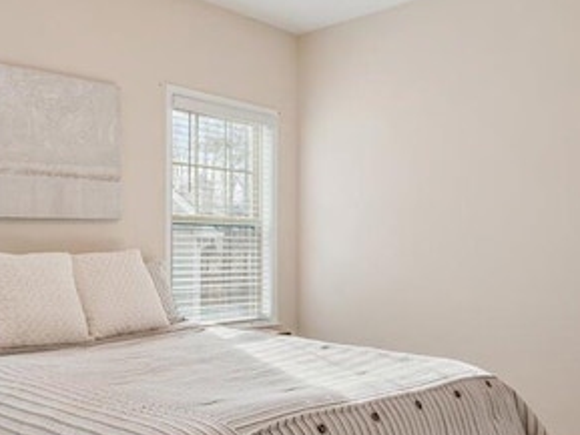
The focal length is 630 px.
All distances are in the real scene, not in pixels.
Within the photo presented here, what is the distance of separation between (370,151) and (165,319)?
193cm

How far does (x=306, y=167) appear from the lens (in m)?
4.77

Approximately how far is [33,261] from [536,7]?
9.78 feet

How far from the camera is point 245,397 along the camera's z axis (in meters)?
1.73

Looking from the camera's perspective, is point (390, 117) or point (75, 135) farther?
point (390, 117)

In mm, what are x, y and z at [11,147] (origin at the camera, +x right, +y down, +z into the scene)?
(-1408, -352, 3110)

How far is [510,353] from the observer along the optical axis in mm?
3690

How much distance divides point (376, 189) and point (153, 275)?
1673 mm

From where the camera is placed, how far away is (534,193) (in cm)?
365

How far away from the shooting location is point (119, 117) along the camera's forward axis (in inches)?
142

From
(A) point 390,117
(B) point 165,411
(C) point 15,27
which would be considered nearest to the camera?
(B) point 165,411

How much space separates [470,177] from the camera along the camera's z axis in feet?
12.8

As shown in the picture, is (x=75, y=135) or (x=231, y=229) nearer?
(x=75, y=135)

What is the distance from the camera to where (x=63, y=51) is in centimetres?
339

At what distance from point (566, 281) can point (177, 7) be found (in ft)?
9.14

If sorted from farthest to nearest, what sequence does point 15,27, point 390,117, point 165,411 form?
1. point 390,117
2. point 15,27
3. point 165,411

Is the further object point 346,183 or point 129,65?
point 346,183

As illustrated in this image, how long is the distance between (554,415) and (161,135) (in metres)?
2.75

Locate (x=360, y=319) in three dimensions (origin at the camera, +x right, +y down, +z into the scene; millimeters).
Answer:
(471, 709, 4384)

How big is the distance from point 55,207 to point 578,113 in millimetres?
2814

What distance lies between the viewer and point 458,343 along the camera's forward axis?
12.8ft

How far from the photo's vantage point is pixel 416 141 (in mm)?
4139

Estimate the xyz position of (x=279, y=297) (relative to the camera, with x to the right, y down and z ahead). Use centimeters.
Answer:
(-8, 59, 463)
